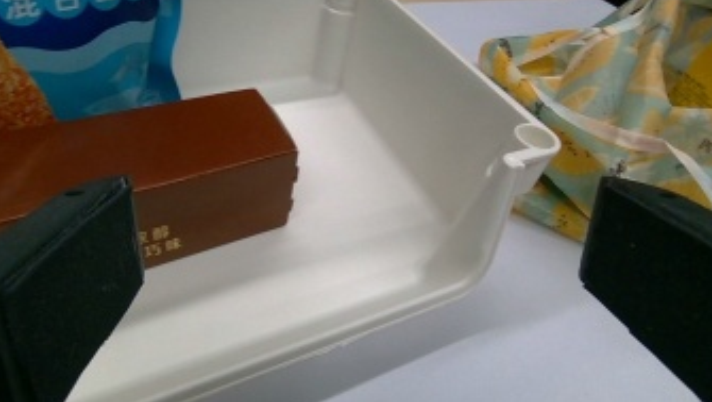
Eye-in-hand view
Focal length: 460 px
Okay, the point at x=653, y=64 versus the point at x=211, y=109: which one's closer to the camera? Closer: the point at x=211, y=109
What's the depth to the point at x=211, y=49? The camera is 283 mm from the point at x=211, y=49.
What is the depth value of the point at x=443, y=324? The depth is 219 mm.
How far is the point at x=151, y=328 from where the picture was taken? It's about 190 mm away.
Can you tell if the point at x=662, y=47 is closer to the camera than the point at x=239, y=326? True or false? False
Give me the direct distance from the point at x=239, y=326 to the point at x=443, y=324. That's roughly 94 mm.
